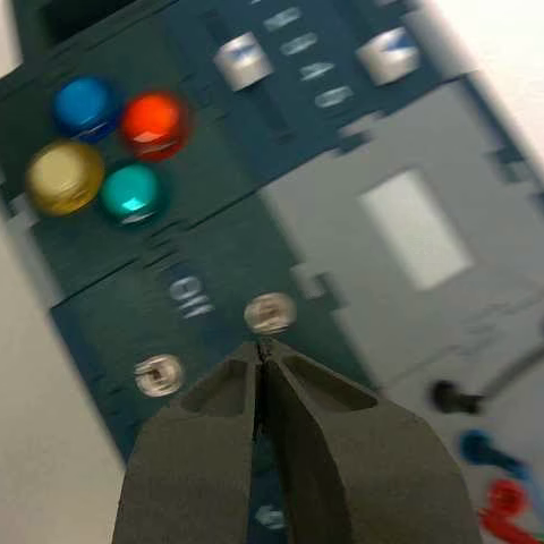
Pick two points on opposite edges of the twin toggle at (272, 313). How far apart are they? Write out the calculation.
Real span ~ 2.2 cm
Endpoints: (244, 313), (296, 313)
Apparent span = 296 - 244 = 52 px
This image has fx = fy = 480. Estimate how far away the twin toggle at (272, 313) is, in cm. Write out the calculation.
Depth = focal length * real span / apparent span = 480 * 2.2 / 52 = 20.3 cm
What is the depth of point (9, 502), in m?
0.20
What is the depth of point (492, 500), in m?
0.19
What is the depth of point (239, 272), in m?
0.21
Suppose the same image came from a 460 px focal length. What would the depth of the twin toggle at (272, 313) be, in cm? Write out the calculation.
Depth = focal length * real span / apparent span = 460 * 2.2 / 52 = 19.5 cm
